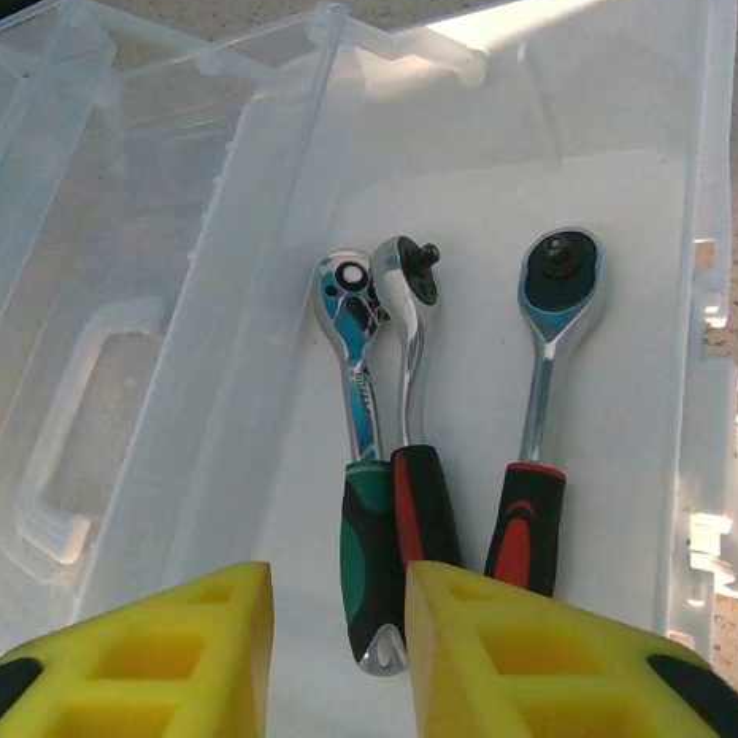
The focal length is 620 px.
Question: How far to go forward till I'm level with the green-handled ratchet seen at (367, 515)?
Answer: 3.6 in

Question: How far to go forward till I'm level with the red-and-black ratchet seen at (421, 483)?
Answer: 3.7 in

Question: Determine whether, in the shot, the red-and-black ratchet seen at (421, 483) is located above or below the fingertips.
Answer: above

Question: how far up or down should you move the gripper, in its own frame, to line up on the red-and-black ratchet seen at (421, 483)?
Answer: 2.0 in down

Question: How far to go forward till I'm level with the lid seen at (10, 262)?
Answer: 5.0 in

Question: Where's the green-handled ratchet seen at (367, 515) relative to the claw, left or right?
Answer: right

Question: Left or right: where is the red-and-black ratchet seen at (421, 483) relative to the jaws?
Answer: right

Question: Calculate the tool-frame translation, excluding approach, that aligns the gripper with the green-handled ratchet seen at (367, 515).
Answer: 0.4 in to the right, 2.4 in down

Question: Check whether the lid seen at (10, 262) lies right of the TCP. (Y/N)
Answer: N

